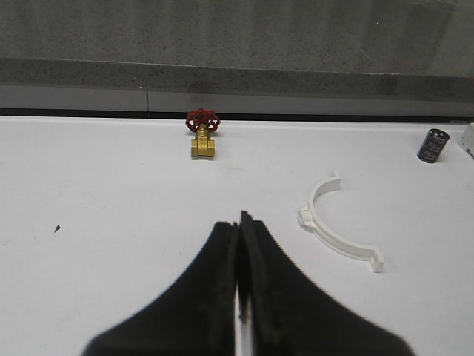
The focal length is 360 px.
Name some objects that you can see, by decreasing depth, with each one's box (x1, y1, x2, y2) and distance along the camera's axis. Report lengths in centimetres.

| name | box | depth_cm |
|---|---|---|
| brass valve | [186, 108, 220, 157] | 55.3 |
| black cylinder | [417, 128, 450, 163] | 53.3 |
| white plastic object | [298, 171, 384, 272] | 44.1 |

